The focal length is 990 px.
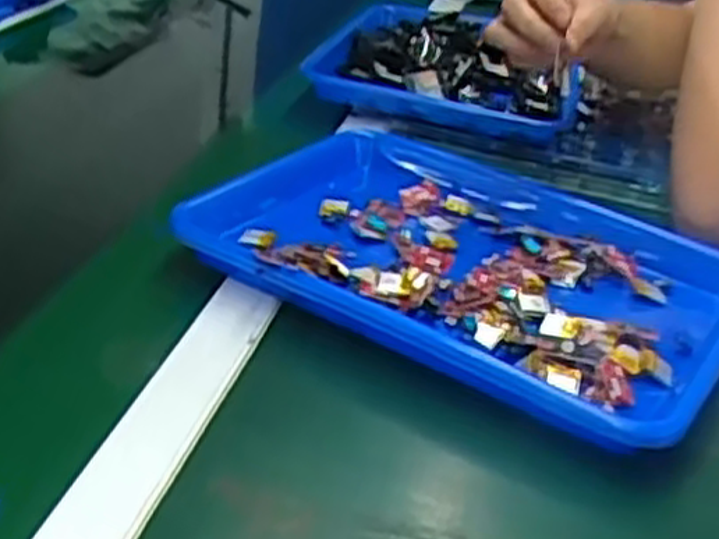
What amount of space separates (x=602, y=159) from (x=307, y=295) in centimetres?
40.6

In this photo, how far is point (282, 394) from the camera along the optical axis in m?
0.543

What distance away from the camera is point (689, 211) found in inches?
29.49

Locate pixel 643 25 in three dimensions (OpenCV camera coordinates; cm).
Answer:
(22.6, -19.5, 81.9)

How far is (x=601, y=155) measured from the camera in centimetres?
89.5

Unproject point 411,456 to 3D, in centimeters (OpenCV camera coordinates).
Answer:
(2.7, 9.6, 51.0)

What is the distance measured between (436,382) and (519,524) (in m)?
0.113

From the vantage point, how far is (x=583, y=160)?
885 mm

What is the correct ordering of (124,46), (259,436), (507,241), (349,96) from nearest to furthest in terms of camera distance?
(259,436), (507,241), (349,96), (124,46)

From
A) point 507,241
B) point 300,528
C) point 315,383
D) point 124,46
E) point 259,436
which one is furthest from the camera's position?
point 124,46

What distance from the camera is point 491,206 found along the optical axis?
74.0 cm

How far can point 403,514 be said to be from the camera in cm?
46.5

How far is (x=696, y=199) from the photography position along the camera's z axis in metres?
0.737

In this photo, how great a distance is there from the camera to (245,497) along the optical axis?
1.500ft

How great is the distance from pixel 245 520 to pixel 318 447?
72 mm

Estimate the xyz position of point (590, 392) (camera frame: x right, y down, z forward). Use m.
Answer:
(0.126, 0.067, 0.554)

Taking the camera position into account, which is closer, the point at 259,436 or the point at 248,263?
the point at 259,436

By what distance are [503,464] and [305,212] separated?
251mm

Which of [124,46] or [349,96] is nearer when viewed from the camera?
[349,96]

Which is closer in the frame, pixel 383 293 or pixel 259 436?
pixel 259 436

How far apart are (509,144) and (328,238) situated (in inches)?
10.66

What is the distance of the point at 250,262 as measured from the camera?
0.591 metres

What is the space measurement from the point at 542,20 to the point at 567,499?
328mm
